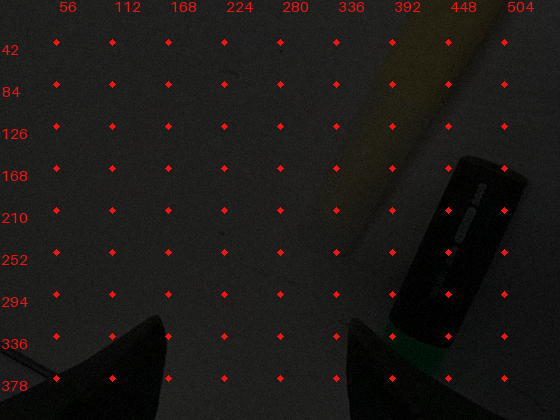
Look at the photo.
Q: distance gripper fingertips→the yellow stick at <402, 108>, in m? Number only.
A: 0.090
